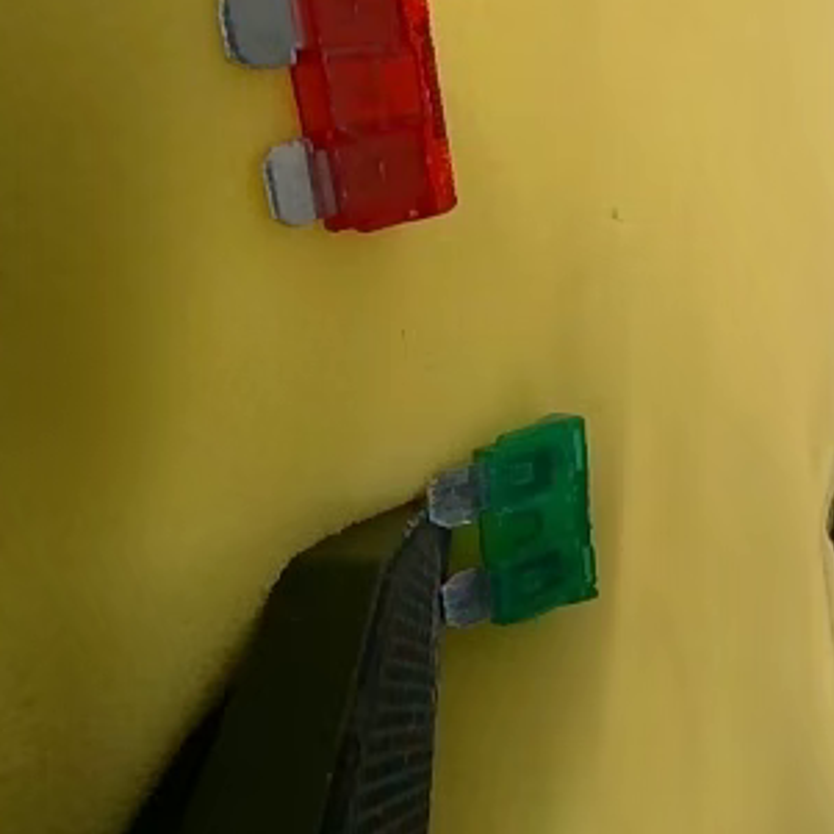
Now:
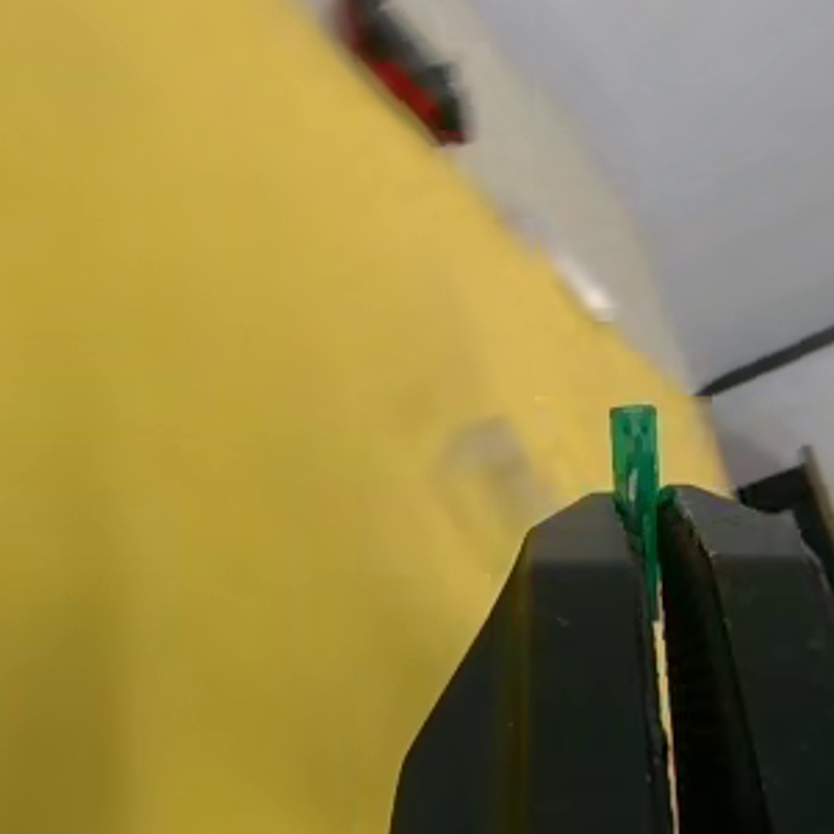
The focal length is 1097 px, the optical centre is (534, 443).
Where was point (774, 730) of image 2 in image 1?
on the gripper
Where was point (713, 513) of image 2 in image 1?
on the gripper
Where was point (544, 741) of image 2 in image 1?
on the gripper
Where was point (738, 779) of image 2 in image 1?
on the gripper
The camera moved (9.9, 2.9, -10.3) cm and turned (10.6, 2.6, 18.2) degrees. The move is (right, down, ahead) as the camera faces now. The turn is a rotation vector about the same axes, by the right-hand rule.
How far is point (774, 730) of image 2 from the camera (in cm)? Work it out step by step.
Match in image 1: it moves with the camera, so can't triangulate
Depth by eye ≈ 6.4 cm
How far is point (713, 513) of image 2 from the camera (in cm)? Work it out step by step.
Match in image 1: it moves with the camera, so can't triangulate
Depth by eye ≈ 8.7 cm
